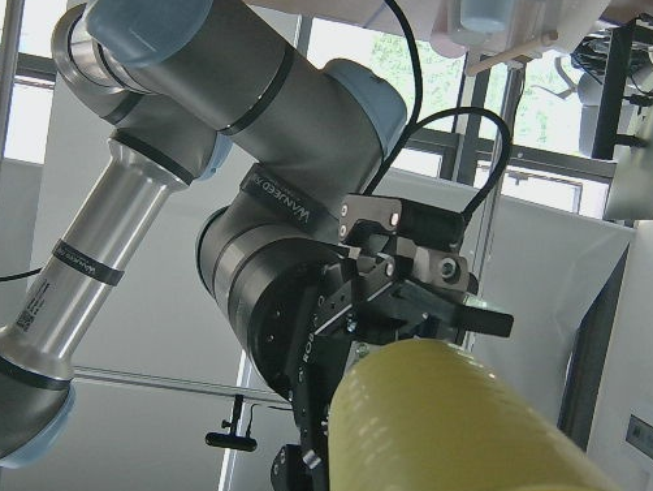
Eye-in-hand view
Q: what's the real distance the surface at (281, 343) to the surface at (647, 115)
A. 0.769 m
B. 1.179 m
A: B
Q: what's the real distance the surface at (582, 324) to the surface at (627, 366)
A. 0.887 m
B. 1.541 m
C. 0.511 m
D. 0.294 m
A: D
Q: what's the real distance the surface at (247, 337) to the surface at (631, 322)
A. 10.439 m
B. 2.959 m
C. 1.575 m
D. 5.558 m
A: B
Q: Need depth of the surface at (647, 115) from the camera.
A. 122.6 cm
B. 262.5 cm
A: A
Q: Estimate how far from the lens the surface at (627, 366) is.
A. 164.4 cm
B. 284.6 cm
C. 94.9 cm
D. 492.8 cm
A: B
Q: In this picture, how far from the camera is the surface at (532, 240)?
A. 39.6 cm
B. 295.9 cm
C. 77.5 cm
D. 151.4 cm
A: B
